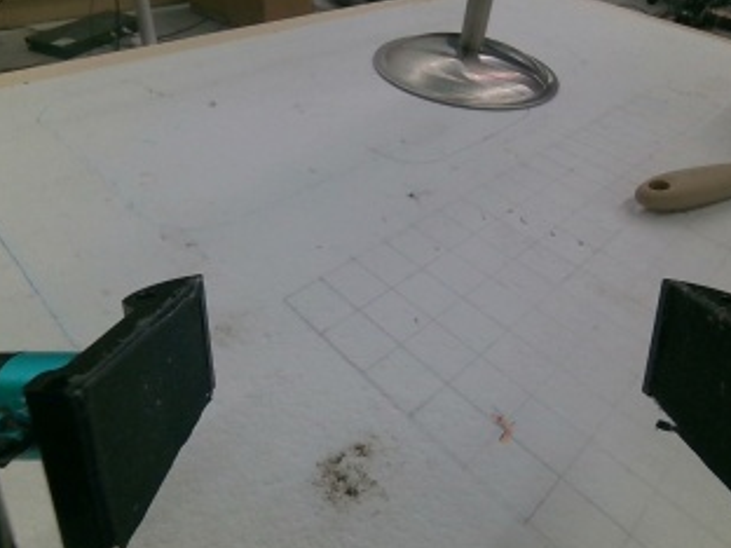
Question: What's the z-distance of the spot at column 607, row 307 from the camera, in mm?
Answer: 221 mm, roughly.

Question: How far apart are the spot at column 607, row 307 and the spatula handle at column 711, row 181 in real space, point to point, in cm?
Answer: Best guess: 12.5 cm.

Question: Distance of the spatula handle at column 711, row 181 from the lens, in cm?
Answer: The camera is 27.9 cm from the spatula handle at column 711, row 181.

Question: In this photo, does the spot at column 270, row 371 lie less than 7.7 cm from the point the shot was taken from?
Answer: nope

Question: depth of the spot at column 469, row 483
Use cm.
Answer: It's 15.8 cm away.

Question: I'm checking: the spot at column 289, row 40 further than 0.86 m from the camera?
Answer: nope

